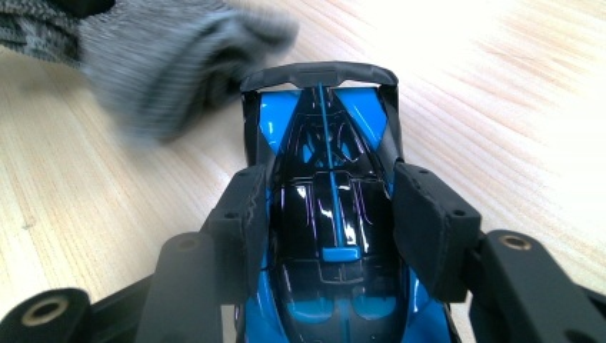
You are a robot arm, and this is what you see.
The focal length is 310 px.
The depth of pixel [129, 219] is 5.5 inches.
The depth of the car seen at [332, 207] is 4.0 inches.
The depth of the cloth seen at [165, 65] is 5.6 inches.
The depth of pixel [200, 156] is 6.2 inches.
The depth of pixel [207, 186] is 5.8 inches.
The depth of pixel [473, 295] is 2.7 inches.
